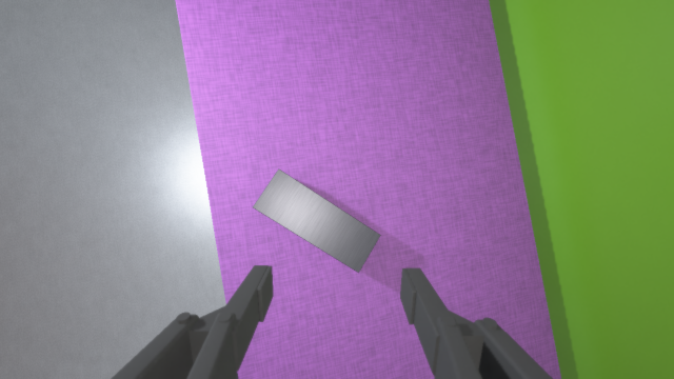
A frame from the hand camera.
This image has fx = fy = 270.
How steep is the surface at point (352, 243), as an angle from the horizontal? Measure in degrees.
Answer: 0 deg
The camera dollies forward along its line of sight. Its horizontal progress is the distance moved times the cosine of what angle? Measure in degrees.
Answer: 78 deg
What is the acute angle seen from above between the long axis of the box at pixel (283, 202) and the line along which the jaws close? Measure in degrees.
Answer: 32 deg
